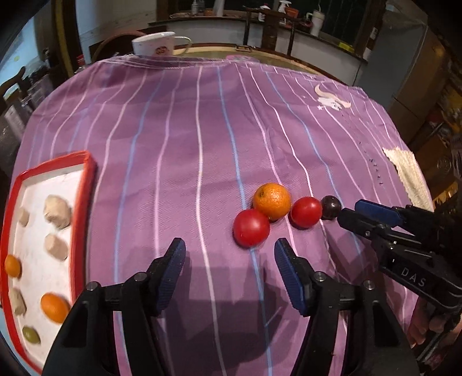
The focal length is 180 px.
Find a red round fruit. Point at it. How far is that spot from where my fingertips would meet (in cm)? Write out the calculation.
Where the fingertips would meet: at (230, 240), depth ~ 13.1 cm
Red round fruit: at (251, 226), depth ~ 14.2 cm
Ahead = object depth - fingertip depth = 14.2 - 13.1 = 1.1 cm
Right of the fingertips ~ 1.7 cm
Down from the fingertips ~ -0.9 cm
Straight-line distance = sqrt(ahead**2 + right**2 + down**2) = sqrt(1.1**2 + 1.7**2 + (-0.9)**2) = 2.2 cm
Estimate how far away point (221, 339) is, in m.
0.113
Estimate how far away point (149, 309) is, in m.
0.058
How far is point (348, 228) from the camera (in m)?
0.131
